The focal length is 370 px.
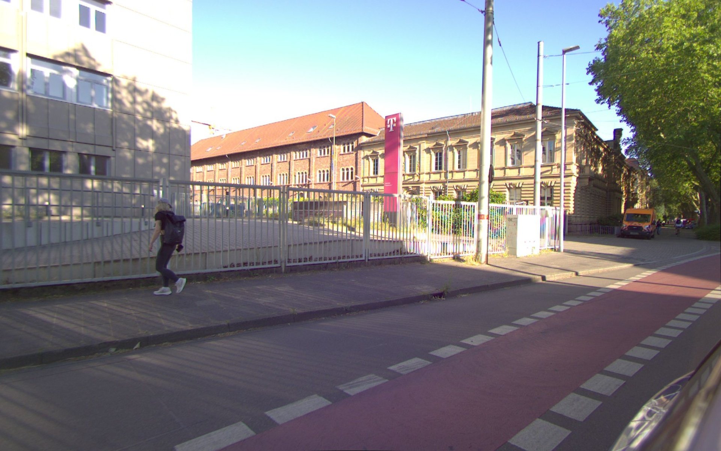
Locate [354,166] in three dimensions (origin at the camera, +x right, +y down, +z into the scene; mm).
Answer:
(-202, -6927, 48782)

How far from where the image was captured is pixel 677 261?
14.0 meters

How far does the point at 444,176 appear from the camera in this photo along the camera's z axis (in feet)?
131

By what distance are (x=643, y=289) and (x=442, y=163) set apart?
1295 inches

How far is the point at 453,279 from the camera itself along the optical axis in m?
8.77

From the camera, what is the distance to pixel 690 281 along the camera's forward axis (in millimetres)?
9421

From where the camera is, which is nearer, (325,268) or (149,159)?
(325,268)

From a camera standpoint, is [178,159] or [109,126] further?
[178,159]

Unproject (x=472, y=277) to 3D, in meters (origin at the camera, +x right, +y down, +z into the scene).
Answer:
(2.90, 1.34, 9.26)

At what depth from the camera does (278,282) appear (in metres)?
7.69

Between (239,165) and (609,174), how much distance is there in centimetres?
5672

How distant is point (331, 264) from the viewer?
31.0 ft

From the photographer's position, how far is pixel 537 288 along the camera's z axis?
27.8 ft

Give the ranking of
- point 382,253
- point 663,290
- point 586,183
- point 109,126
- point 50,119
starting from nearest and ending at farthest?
point 663,290
point 382,253
point 50,119
point 109,126
point 586,183

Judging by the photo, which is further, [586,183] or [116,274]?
[586,183]

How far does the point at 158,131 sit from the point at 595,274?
92.0 ft

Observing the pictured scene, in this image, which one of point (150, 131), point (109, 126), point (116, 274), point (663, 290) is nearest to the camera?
point (116, 274)

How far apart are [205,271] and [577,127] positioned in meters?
34.0

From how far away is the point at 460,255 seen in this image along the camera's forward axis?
12.6 m

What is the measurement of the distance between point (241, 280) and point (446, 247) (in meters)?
7.63

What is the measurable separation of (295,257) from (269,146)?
54.1m

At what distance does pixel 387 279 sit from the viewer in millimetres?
8472

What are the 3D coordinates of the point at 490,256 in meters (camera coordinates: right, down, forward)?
(4.74, 1.20, 13.11)
